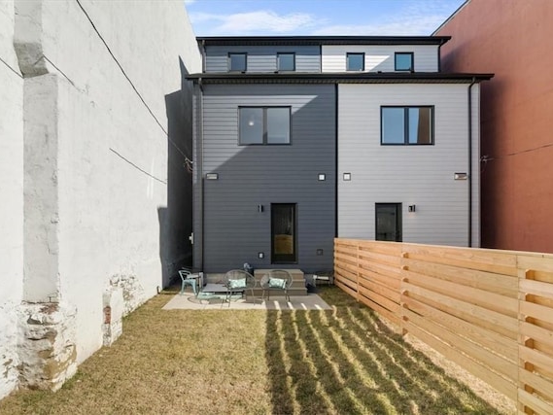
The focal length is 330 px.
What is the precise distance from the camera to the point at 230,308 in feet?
22.2

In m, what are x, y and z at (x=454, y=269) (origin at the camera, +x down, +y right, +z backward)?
(0.75, 2.16, -4.10)

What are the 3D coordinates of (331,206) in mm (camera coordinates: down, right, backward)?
(-30, 1614, -9796)

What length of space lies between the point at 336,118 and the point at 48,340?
8.68 metres

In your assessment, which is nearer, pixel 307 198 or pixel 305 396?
pixel 305 396

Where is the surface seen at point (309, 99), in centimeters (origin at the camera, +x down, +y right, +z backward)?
(-317, 97, -984)

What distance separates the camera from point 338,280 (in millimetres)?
9197

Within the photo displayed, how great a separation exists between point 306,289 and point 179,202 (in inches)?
208

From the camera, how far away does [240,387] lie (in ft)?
11.7

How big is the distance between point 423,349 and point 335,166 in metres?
6.11

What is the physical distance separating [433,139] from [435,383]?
7.98m

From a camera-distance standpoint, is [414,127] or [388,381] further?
[414,127]

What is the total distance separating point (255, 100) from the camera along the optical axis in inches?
384

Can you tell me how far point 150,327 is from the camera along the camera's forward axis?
18.2 feet

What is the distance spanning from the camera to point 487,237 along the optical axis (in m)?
11.3

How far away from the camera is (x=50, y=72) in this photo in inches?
139

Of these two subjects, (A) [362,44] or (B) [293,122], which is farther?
(A) [362,44]

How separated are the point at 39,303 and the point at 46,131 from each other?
1.82 m

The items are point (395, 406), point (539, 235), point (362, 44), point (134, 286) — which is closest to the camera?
point (395, 406)

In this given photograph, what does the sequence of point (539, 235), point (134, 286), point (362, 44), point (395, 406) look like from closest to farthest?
point (395, 406), point (134, 286), point (539, 235), point (362, 44)

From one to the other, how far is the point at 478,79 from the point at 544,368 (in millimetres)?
9579

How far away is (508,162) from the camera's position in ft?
34.4

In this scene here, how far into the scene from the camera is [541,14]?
31.2ft
